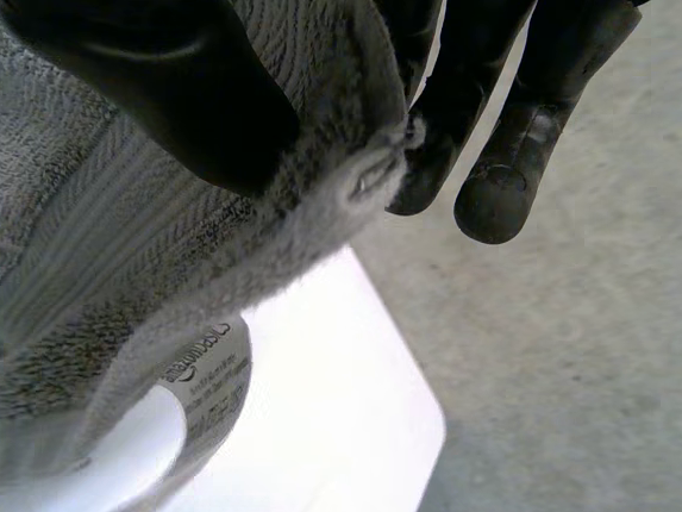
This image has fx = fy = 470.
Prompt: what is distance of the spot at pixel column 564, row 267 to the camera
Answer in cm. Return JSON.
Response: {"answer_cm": 63.3}

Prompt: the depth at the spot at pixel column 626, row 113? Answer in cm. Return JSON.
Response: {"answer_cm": 55.9}

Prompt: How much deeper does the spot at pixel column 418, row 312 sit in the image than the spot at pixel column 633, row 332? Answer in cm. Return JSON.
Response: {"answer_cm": 12.7}

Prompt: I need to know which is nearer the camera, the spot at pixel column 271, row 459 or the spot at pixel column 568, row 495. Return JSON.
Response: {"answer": "spot at pixel column 271, row 459"}

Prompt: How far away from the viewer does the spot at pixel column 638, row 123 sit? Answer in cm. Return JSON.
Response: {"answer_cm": 55.6}

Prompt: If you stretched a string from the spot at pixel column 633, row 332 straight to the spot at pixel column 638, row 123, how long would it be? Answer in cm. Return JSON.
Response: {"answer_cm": 27.0}

